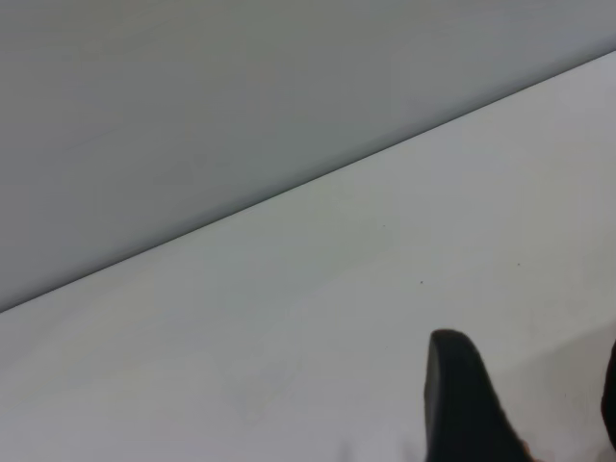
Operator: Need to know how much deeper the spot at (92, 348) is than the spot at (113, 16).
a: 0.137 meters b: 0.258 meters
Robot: a
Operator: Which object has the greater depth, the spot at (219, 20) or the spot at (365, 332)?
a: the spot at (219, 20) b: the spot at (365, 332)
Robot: b
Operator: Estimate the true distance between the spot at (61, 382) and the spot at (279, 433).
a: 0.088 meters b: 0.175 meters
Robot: b
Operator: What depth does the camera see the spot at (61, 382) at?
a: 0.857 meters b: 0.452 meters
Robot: b
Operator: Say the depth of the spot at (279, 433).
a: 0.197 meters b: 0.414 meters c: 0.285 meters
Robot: b
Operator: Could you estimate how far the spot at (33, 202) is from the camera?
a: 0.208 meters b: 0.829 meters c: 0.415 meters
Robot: c
